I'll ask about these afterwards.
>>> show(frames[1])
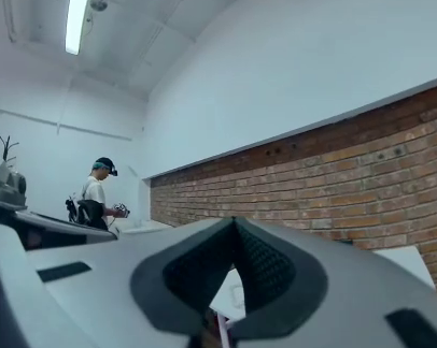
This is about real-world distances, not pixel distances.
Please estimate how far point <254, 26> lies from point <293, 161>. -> Around 1152mm.
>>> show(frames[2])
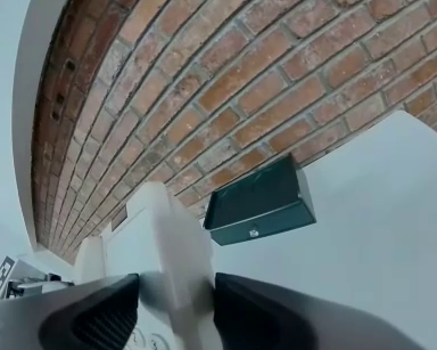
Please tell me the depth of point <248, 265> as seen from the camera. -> Around 351mm.
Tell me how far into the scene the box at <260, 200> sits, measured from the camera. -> Around 371mm.
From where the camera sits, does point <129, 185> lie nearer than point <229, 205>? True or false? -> False.
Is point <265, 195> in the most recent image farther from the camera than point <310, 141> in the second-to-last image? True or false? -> False.
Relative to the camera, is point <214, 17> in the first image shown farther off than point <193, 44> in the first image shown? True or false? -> False.
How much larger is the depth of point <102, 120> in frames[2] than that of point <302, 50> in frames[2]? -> Around 111mm.
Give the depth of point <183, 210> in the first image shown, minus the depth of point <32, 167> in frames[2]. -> 1322mm.
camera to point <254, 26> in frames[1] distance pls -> Around 969mm.
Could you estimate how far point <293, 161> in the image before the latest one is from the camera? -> Around 936mm.
